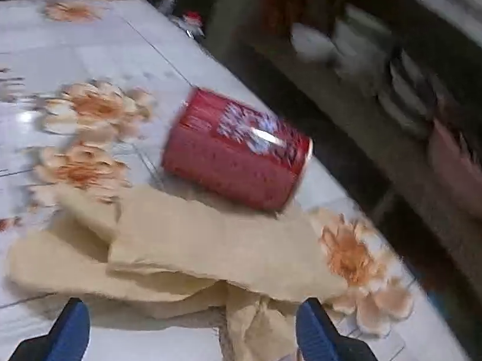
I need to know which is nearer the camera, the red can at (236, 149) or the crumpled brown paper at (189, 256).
The crumpled brown paper is closest.
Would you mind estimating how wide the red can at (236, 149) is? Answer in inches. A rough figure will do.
3in or so.
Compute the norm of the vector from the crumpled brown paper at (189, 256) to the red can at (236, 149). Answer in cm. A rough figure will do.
Around 8cm, point to point.
